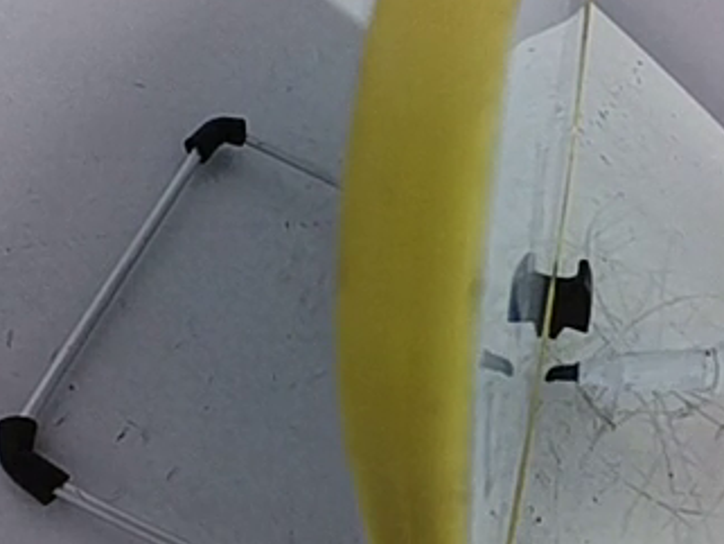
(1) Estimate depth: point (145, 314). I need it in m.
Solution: 0.241 m
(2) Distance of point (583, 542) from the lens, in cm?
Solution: 26.5 cm
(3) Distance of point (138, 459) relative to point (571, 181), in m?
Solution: 0.268 m
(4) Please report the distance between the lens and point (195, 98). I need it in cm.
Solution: 30.4 cm
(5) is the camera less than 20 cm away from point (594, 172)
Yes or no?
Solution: no
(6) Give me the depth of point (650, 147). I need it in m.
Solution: 0.455 m
